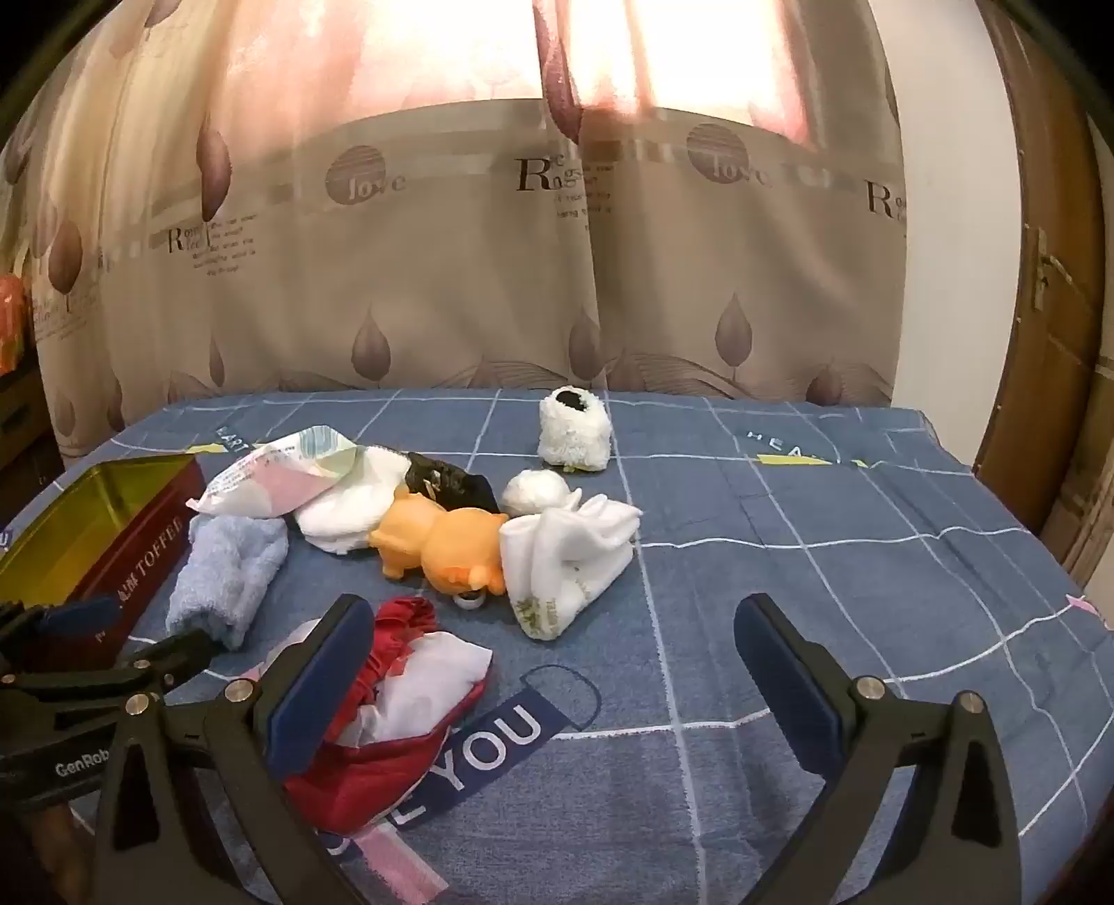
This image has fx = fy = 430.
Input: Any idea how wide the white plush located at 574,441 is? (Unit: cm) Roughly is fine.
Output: 6 centimetres
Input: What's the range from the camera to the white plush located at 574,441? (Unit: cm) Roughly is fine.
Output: 33 centimetres
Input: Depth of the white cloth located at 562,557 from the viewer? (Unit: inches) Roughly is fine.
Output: 7 inches
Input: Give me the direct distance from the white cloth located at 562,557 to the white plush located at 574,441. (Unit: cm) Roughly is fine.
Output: 16 centimetres
